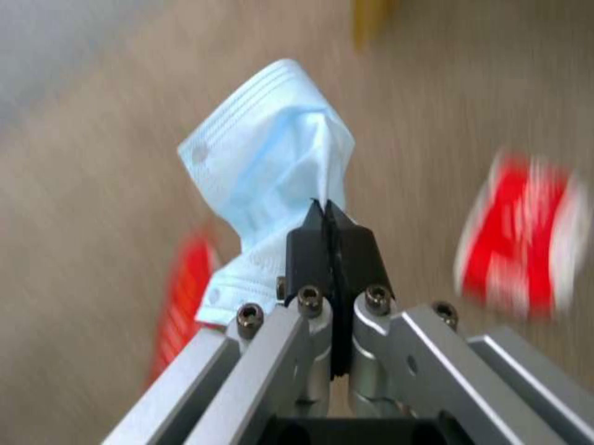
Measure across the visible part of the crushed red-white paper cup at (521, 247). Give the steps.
Real size: about 15.6 cm
Endpoints: (504, 311), (546, 162)
Size in pixels = sqrt((546 - 504)^2 + (311 - 162)^2) = 155 px
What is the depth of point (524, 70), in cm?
39.9
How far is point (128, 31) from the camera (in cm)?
56.3
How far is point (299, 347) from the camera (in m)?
0.08
